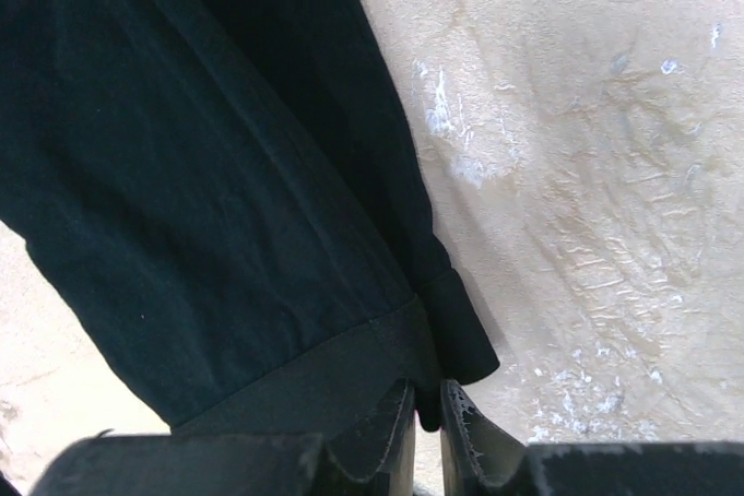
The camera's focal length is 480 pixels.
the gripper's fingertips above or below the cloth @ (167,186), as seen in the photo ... Below.
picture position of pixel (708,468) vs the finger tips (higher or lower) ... Lower.
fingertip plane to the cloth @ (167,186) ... 8cm.
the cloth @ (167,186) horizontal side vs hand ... Left.
